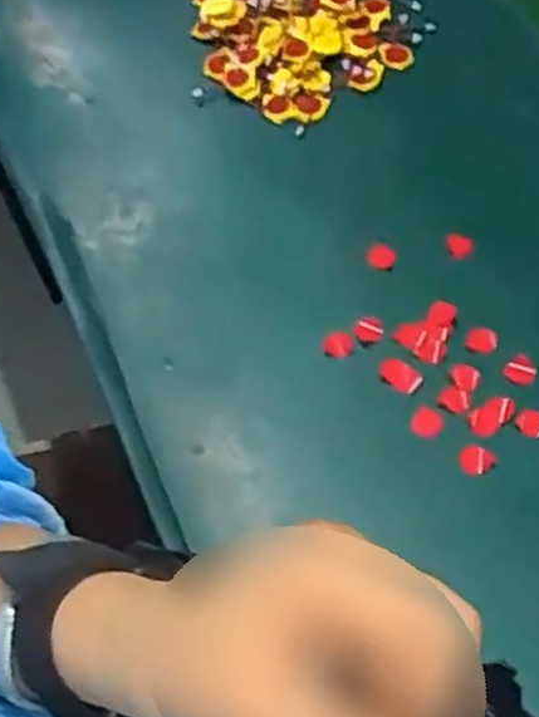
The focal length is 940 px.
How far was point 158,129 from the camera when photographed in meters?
0.651

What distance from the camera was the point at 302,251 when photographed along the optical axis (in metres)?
0.570

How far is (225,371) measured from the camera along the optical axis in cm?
52.0

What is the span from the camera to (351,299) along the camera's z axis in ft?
1.772

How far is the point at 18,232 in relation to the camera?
1.347 metres

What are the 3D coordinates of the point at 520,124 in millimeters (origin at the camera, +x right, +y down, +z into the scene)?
(157, -143, 606)

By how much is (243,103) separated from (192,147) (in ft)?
0.150

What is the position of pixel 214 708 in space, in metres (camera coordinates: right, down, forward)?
(-0.016, 0.100, 0.258)

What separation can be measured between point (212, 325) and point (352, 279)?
8.5 cm

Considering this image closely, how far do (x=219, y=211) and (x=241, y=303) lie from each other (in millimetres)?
77

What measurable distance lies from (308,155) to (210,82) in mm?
91

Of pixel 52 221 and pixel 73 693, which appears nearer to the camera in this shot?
pixel 73 693

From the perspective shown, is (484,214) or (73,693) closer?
(73,693)

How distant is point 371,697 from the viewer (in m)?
0.246

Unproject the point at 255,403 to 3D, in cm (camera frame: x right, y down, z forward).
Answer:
(-0.7, 2.5, 50.8)

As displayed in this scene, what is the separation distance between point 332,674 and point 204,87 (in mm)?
488

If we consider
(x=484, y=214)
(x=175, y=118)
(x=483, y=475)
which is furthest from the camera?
(x=175, y=118)

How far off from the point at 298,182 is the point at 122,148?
12.2cm

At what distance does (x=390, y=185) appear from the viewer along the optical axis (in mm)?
595

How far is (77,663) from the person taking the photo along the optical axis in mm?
295

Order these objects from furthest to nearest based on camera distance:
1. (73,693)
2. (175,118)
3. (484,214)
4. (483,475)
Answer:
(175,118) → (484,214) → (483,475) → (73,693)

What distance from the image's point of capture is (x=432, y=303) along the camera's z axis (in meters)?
0.533

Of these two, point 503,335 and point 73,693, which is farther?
point 503,335
